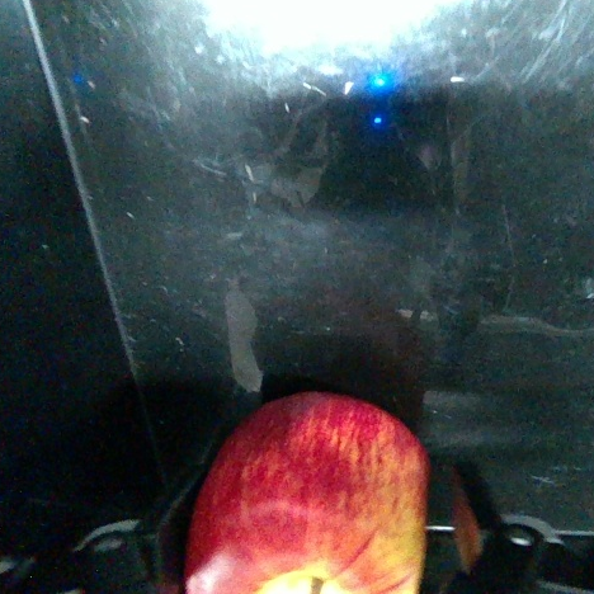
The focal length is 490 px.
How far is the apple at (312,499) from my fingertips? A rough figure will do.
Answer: 4 centimetres
